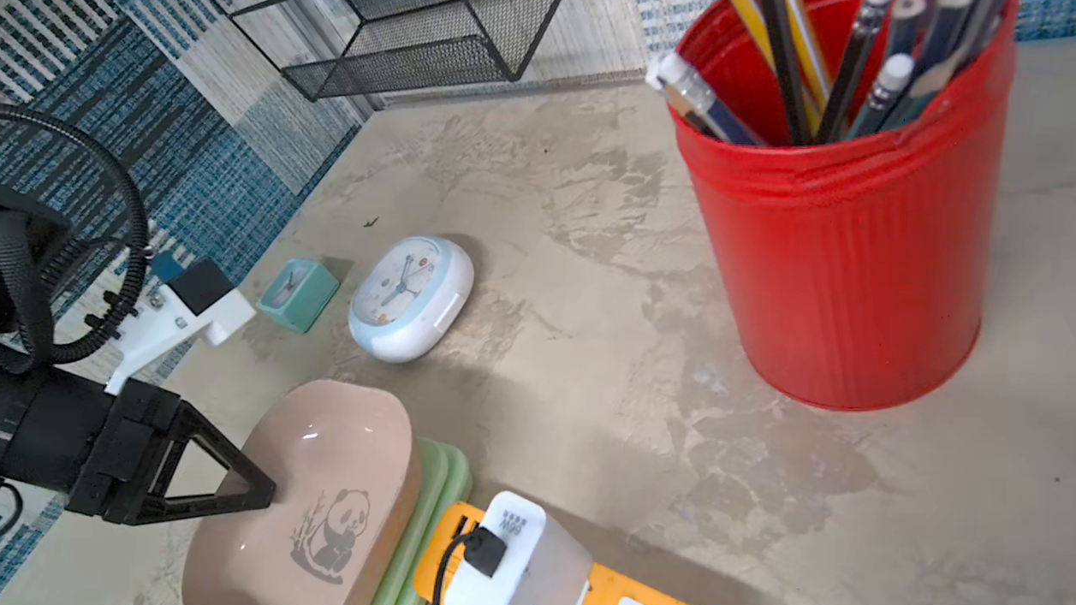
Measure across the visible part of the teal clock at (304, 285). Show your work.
Real size ≈ 6.7 cm
Edge pixels: (277, 323), (321, 262)
Size in pixels = √((321 − 277)² + (323 − 262)²) = 75 px
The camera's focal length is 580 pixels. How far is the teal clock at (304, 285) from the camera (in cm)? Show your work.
Depth = focal length × real size / size in pixels = 580 × 6.7 / 75 = 51.8 cm
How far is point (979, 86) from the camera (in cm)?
16.4
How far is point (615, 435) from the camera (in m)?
0.332
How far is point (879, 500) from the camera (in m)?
0.250
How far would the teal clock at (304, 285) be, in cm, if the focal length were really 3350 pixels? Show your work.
Depth = focal length × real size / size in pixels = 3350 × 6.7 / 75 = 299.3 cm
